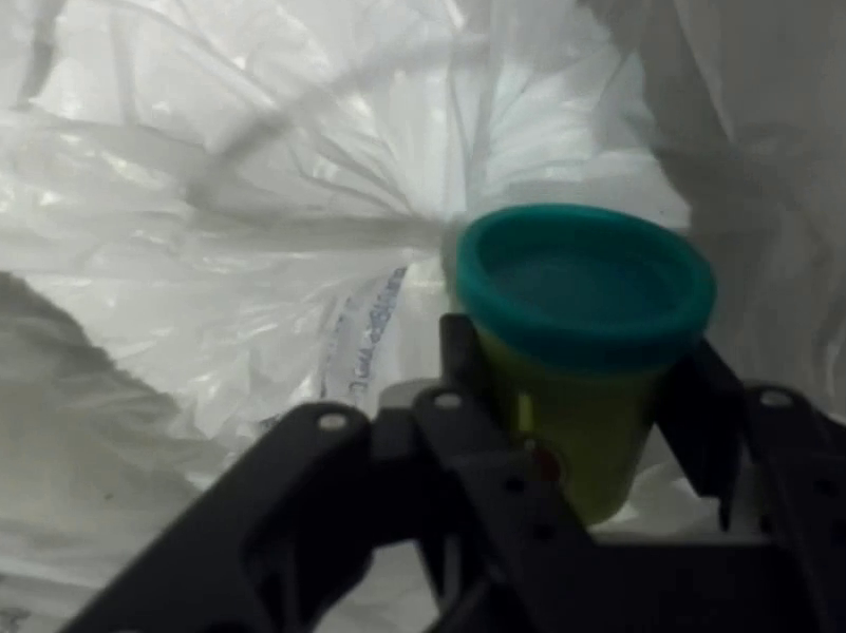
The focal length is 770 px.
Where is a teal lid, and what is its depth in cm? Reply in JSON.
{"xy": [585, 284], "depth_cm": 15.6}
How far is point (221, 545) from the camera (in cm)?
9.2
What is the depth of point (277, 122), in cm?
18.2
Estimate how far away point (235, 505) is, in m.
0.099
